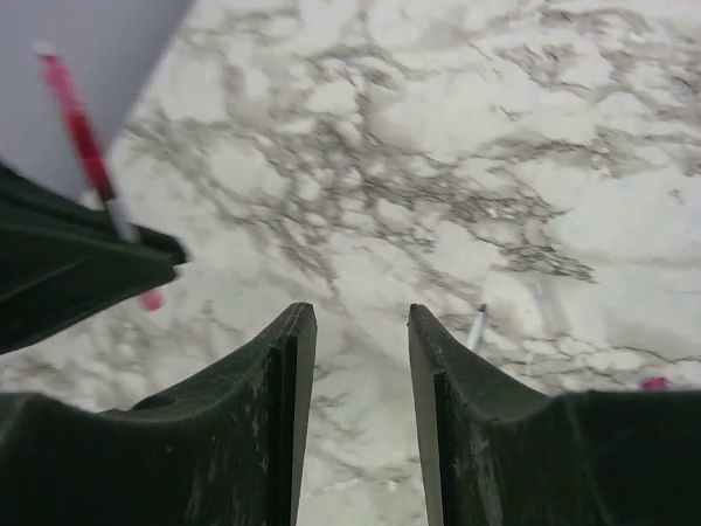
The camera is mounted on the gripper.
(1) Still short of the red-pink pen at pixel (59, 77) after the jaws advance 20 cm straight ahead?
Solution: No
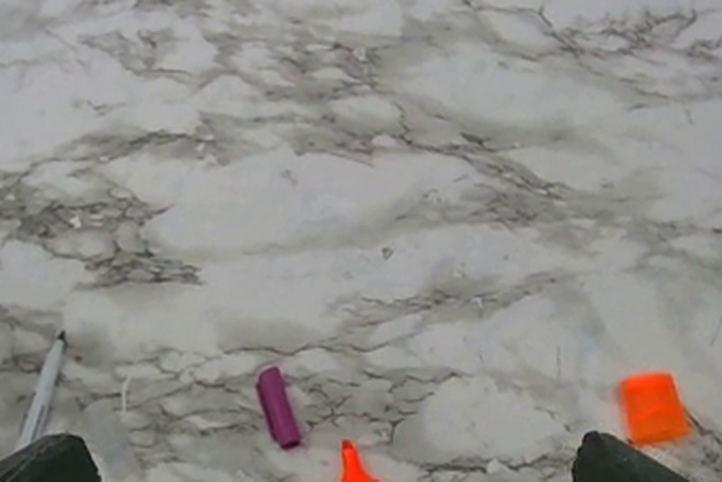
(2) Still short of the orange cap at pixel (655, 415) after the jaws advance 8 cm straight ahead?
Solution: Yes
